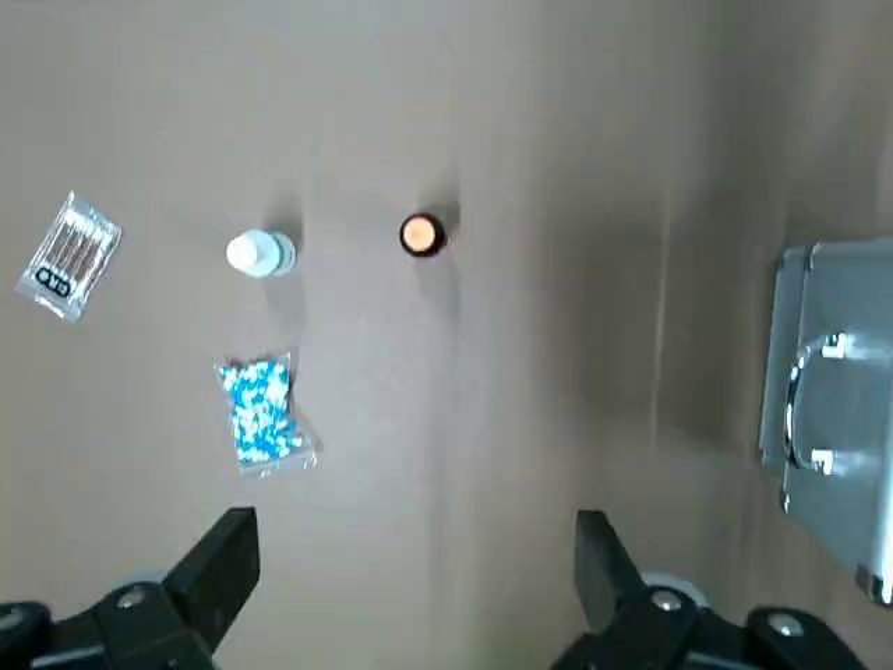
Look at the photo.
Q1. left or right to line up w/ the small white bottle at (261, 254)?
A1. Left, no doubt.

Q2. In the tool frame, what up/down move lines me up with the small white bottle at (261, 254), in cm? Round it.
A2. It's 9 cm up.

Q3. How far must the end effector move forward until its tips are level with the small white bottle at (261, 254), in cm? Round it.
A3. 38 cm forward.

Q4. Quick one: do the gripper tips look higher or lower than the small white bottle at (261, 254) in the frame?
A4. In the frame, the gripper tips appear lower than the small white bottle at (261, 254).

